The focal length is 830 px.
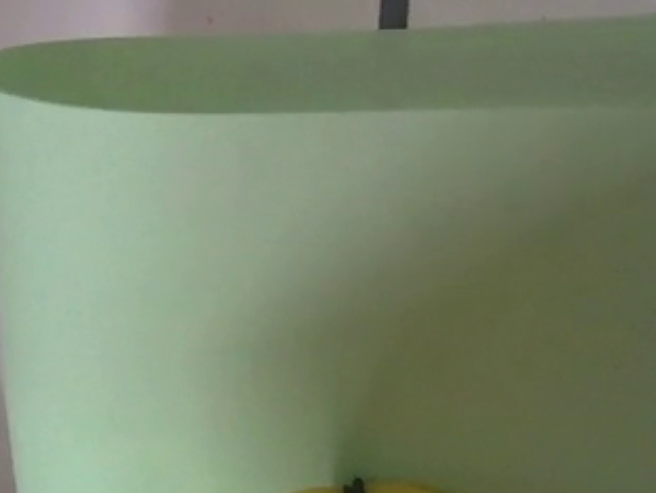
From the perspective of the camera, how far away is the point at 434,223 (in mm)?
81

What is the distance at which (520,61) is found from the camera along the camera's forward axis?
82 mm

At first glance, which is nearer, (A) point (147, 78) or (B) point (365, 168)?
(B) point (365, 168)

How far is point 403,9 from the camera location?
9.2 cm

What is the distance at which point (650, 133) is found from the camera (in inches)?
2.73

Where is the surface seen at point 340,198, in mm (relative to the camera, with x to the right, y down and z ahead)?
(1, -5, 85)

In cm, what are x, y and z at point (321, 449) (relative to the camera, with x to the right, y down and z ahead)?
(-0.1, 2.2, 9.1)

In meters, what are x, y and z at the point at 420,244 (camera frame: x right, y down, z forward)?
(0.009, 0.000, 0.082)

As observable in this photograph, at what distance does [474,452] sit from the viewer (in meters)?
0.08

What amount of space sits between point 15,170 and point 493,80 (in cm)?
5.6

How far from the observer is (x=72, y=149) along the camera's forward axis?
9.2 cm

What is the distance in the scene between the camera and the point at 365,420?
0.09 meters

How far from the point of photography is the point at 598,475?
76 millimetres

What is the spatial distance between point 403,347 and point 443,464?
0.49 inches

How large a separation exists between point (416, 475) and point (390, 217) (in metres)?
0.03

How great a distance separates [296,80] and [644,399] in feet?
0.17

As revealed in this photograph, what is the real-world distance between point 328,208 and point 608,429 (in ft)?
0.11

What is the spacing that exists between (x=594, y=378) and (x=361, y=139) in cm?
3.2

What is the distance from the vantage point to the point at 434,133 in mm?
80
